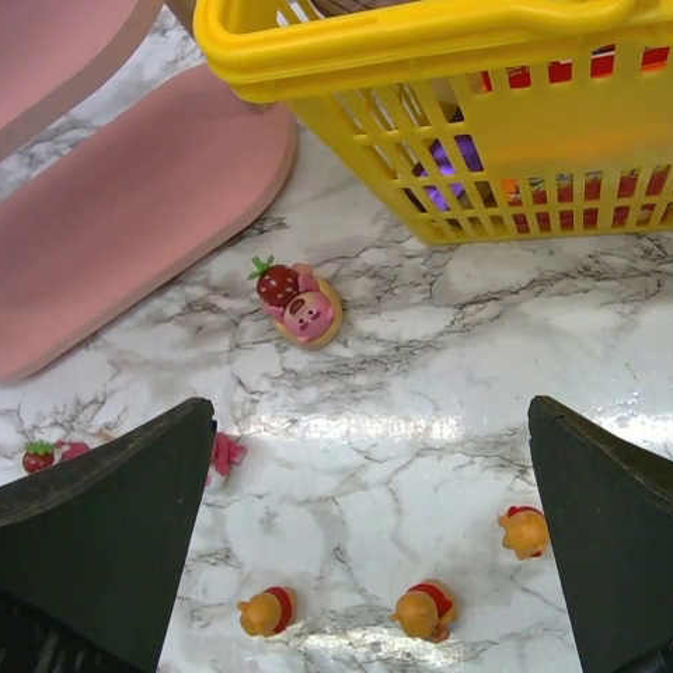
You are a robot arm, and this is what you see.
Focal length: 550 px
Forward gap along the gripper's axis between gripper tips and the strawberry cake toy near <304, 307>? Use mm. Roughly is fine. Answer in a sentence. Projected onto the approach axis, the distance from the fingertips to the strawberry cake toy near <304, 307> comes to 192 mm.
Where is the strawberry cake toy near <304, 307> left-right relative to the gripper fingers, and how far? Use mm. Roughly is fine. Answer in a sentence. The TCP must translate sideways to align with the strawberry cake toy near <304, 307>, by 54 mm to the left.
